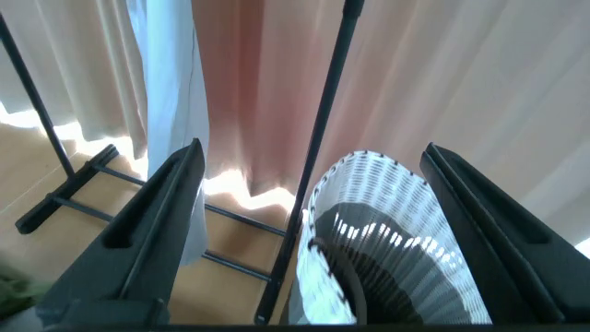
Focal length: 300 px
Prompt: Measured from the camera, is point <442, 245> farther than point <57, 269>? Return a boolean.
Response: false

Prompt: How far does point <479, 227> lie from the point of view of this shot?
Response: approx. 9cm

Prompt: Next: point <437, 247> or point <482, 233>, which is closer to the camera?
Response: point <482, 233>

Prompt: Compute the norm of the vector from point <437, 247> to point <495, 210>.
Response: approx. 58cm

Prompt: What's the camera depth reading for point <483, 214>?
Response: approx. 9cm

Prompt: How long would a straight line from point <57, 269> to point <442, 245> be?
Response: approx. 98cm

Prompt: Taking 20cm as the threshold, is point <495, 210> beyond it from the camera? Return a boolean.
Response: false

